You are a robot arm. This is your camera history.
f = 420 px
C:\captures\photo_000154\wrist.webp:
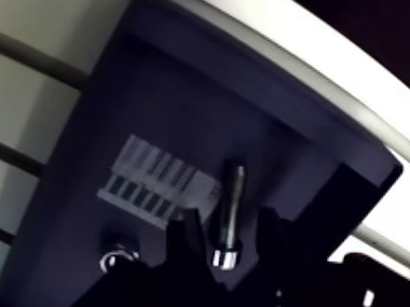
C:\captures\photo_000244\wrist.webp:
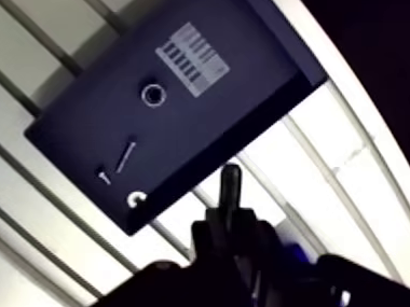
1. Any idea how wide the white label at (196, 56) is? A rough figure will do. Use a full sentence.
The real width of the white label at (196, 56) is roughly 2 inches.
